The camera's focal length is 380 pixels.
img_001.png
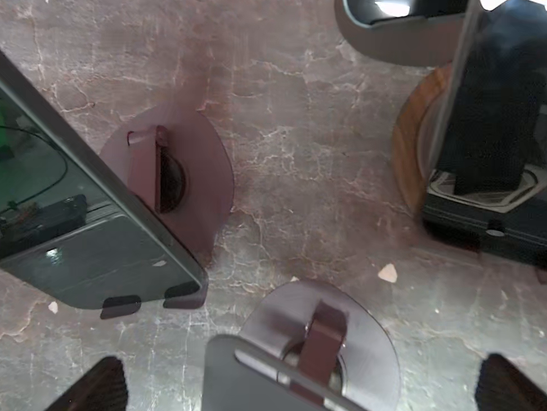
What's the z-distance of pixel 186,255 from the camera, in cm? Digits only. 17.4
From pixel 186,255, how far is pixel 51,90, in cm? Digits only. 15.0
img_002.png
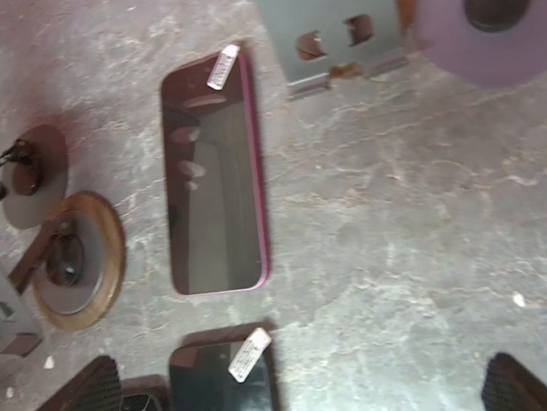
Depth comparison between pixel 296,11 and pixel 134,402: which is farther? pixel 134,402
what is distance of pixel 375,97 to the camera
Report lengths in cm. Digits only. 21.7
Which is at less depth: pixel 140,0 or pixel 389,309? pixel 389,309
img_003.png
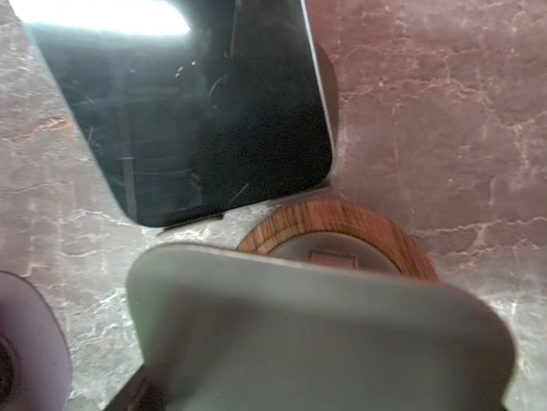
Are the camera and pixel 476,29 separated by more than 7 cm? yes
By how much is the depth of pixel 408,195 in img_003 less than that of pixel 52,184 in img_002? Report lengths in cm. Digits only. 16.2
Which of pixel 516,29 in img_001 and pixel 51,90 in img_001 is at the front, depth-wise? pixel 516,29 in img_001
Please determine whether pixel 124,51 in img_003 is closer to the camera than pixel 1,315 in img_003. yes
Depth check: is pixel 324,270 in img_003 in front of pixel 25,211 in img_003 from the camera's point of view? yes
